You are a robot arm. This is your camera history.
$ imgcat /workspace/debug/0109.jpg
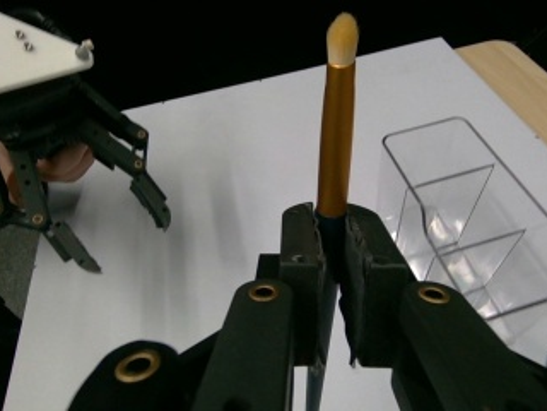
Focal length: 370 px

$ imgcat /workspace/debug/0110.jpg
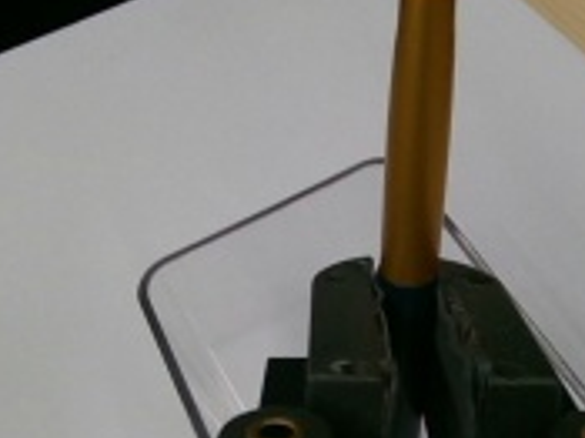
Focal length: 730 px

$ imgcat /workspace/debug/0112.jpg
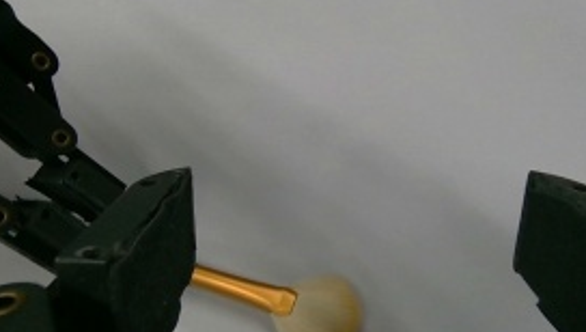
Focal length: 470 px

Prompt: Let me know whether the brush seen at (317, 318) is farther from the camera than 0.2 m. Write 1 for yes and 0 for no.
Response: 0

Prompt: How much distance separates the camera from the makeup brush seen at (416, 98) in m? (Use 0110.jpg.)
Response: About 0.084 m

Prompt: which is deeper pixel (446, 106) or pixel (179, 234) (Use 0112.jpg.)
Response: Pixel (446, 106)

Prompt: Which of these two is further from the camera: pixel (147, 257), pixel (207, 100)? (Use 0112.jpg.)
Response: Pixel (207, 100)

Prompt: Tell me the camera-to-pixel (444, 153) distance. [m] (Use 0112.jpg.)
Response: About 0.180 m

